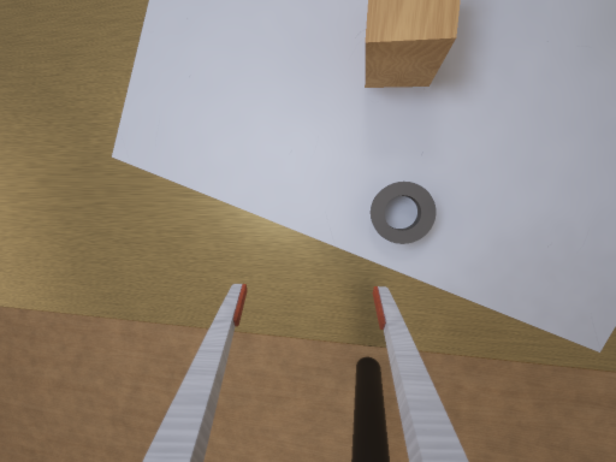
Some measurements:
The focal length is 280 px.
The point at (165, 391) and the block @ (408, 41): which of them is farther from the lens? The point at (165, 391)
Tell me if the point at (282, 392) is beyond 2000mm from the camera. No
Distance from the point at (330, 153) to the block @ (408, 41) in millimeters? 114mm
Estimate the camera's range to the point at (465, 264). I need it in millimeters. 266mm
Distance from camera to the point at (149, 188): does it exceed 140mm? Yes
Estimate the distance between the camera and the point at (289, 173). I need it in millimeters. 290mm
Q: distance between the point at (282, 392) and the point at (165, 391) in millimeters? 537mm
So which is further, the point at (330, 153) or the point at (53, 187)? The point at (53, 187)
